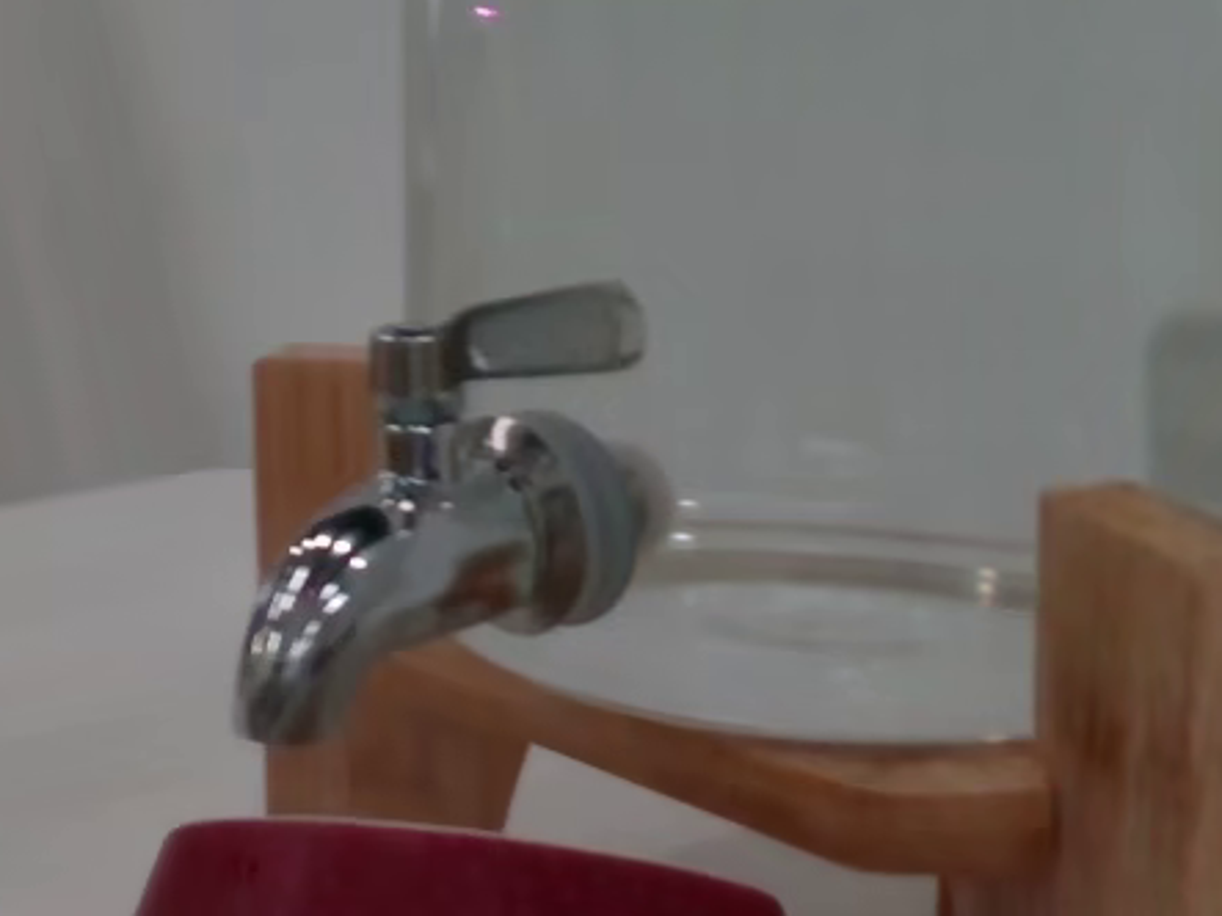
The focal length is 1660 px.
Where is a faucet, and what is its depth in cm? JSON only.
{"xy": [511, 522], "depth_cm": 24.2}
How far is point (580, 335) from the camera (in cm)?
20.5
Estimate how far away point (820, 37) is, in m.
0.23
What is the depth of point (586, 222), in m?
0.25
